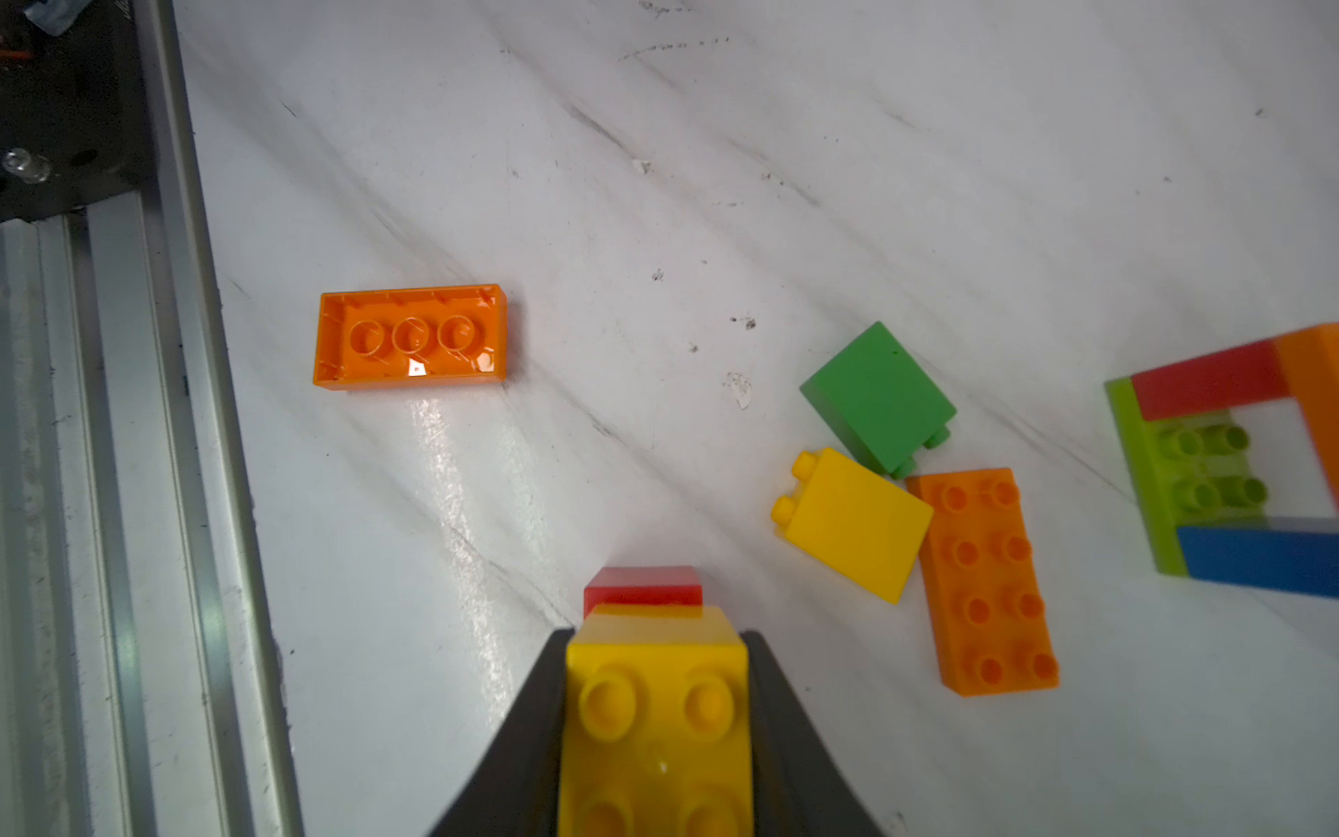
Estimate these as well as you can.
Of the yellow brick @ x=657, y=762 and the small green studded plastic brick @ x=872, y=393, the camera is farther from the small green studded plastic brick.
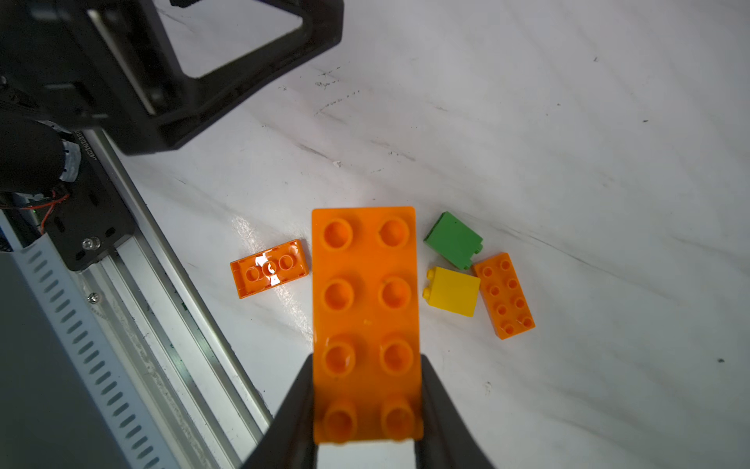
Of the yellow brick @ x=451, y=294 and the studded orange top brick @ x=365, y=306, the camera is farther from the yellow brick.
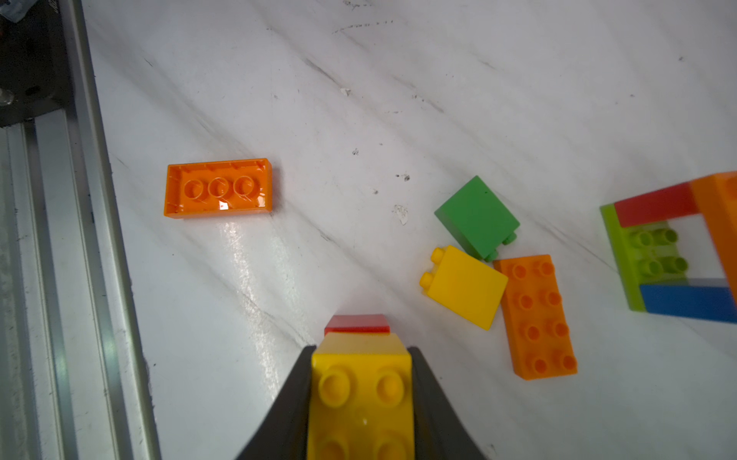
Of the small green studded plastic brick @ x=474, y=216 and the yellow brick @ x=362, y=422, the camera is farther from the small green studded plastic brick.
